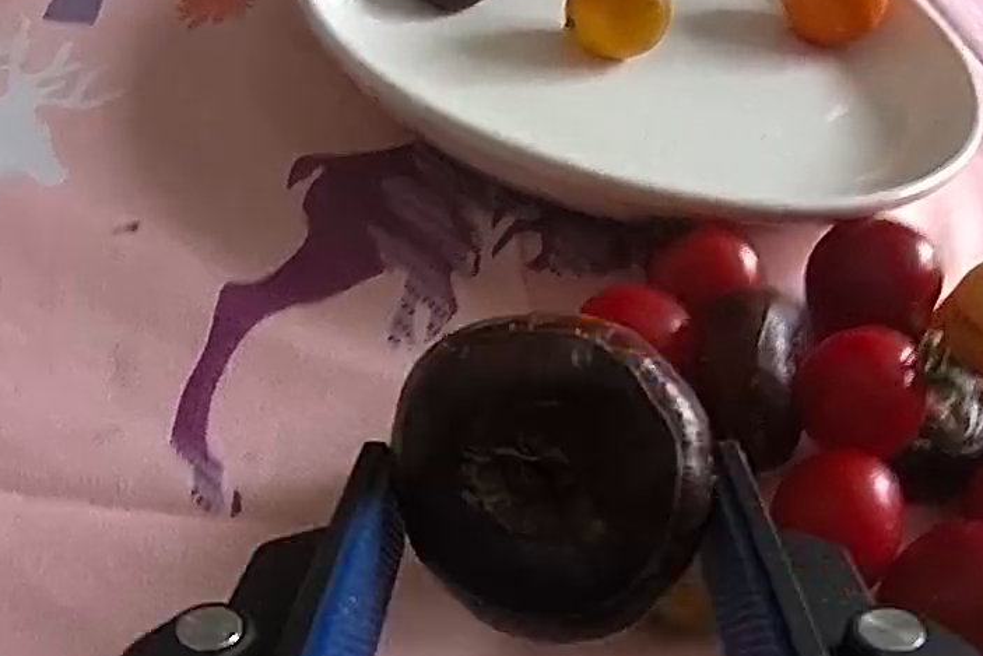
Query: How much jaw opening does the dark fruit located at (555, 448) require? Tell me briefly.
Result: Looks like 4.0 centimetres.
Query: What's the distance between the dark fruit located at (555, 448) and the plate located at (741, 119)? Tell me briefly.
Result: Around 21.9 centimetres, point to point.
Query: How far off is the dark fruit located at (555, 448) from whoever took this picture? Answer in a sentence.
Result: The depth is 10.5 centimetres.
